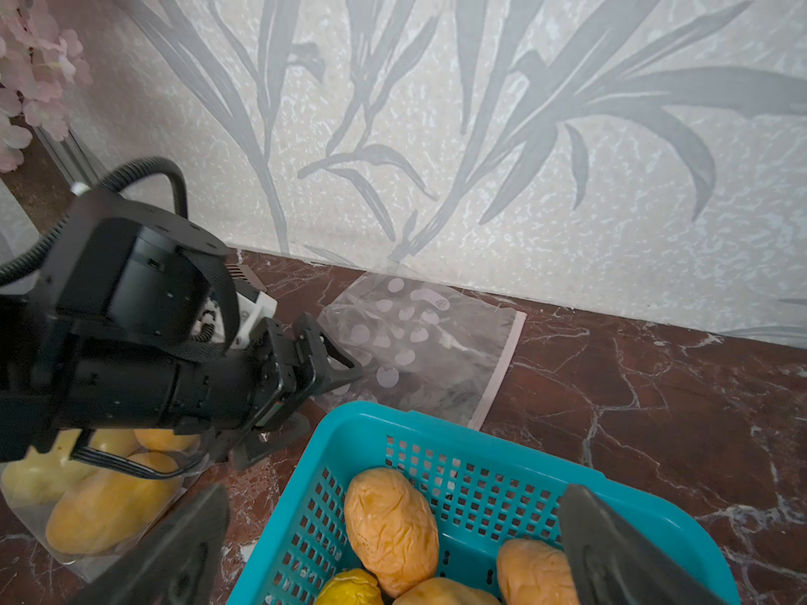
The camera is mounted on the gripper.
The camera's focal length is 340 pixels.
> how much further forward from the gripper tips to the potatoes @ (390, 530)
Answer in a sentence.
Along where the gripper points, the separation between its tips and the potatoes @ (390, 530) is 0.089 m.
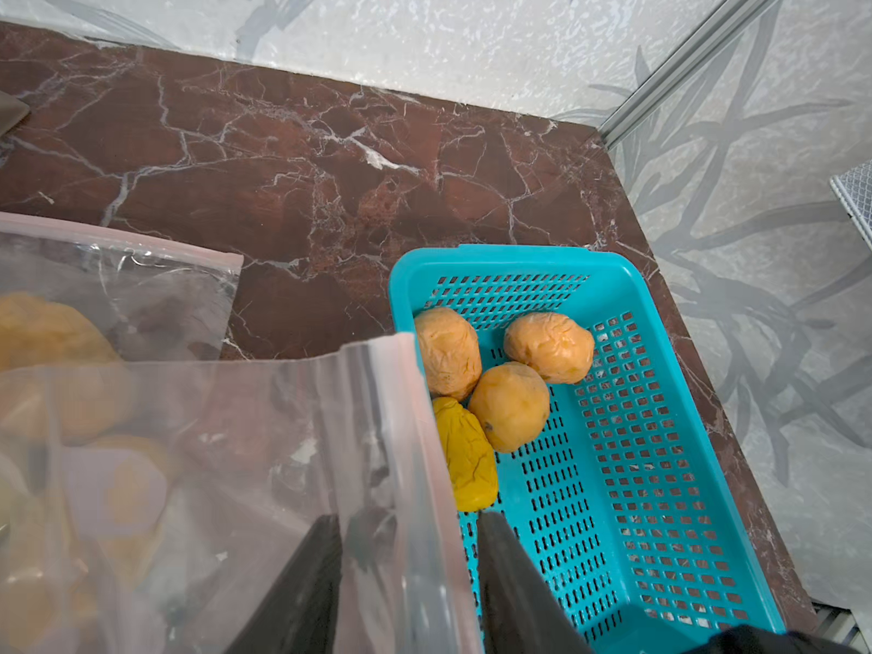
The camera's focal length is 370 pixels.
> how much further forward from the gripper tips to the teal basket @ (652, 453)
Answer in a sentence.
Along where the gripper points, the separation between its tips and the teal basket @ (652, 453) is 0.182 m.
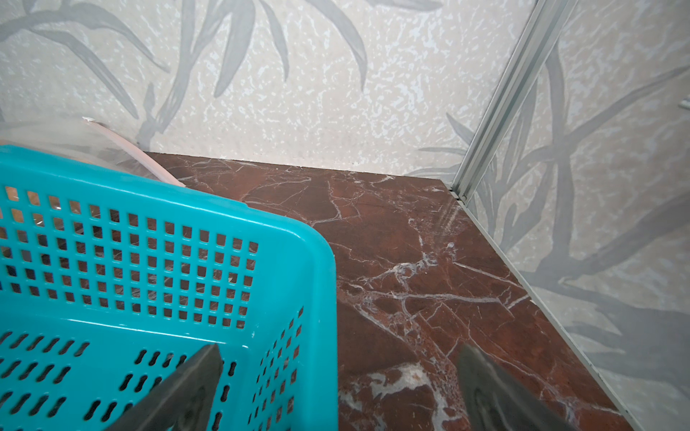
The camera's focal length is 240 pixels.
> how much further forward from the gripper tips to the empty teal basket @ (298, 283)
Answer in a sentence.
Along where the gripper points, the separation between its tips and the empty teal basket @ (298, 283) is 0.056 m.
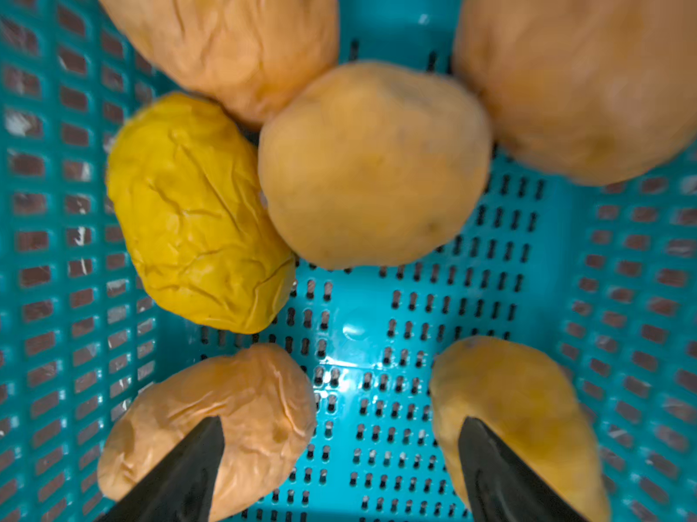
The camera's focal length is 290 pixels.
> how much further forward from the gripper tips to the yellow wrinkled potato @ (198, 211)
Answer in a sentence.
Along where the gripper points, the separation between its tips and the yellow wrinkled potato @ (198, 211) is 0.029 m.
